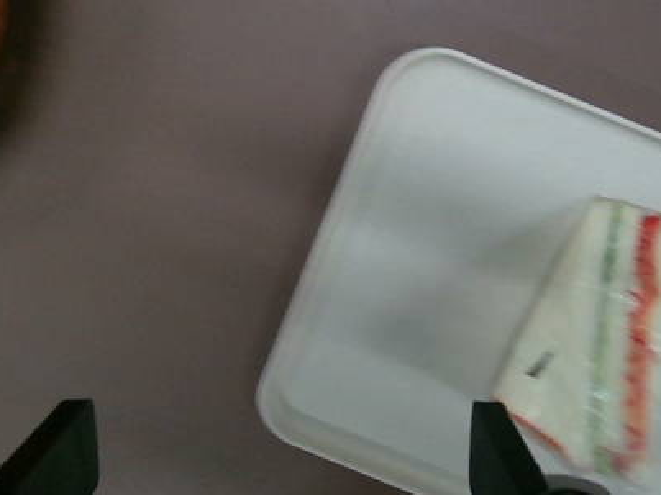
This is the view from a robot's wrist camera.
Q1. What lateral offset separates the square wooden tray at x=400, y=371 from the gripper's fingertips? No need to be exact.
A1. I can't find the square wooden tray in this picture.

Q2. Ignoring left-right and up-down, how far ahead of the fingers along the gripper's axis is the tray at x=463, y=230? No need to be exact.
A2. 211 mm

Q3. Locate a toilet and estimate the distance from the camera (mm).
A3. This photo doesn't show any toilet.

